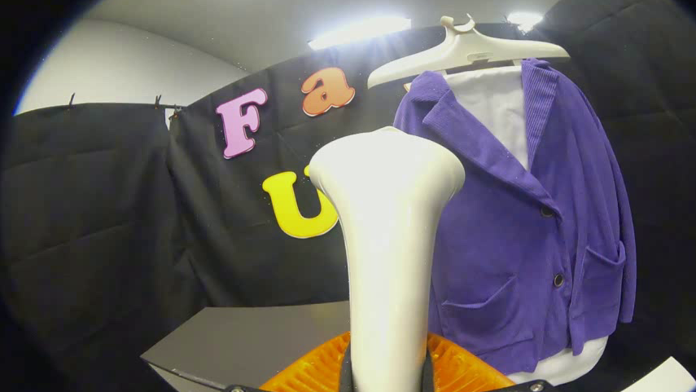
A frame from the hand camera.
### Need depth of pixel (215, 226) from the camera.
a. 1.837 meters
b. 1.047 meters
b

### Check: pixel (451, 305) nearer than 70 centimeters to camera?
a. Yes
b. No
a

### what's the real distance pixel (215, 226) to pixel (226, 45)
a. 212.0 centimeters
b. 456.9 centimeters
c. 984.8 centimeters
a

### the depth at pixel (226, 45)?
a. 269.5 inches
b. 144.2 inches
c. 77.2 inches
c

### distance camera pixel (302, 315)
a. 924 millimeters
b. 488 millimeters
b

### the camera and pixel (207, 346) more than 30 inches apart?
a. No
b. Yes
a

